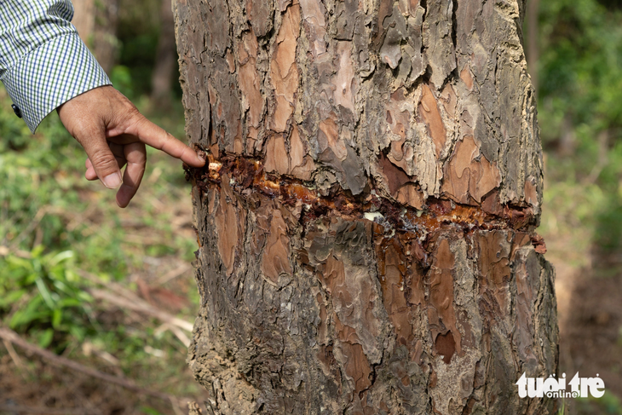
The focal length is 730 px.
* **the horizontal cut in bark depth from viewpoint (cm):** 84.7
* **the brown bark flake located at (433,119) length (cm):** 8.6
